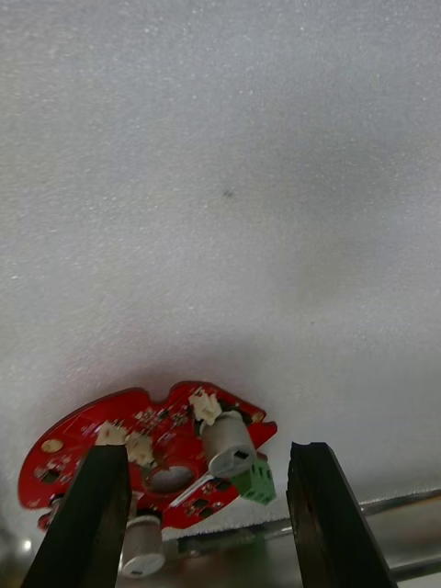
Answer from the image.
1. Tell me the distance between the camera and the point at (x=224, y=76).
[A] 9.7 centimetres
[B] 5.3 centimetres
[A] 9.7 centimetres
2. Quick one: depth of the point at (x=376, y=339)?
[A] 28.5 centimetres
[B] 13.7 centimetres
[B] 13.7 centimetres
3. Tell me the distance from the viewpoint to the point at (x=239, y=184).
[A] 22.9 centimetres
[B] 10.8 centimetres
[B] 10.8 centimetres
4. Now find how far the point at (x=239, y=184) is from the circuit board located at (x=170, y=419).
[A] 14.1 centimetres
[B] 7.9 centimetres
[B] 7.9 centimetres
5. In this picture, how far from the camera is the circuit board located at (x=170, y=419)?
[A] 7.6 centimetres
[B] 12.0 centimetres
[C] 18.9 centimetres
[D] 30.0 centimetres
[B] 12.0 centimetres
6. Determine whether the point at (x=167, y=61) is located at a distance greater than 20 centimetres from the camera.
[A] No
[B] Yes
[A] No
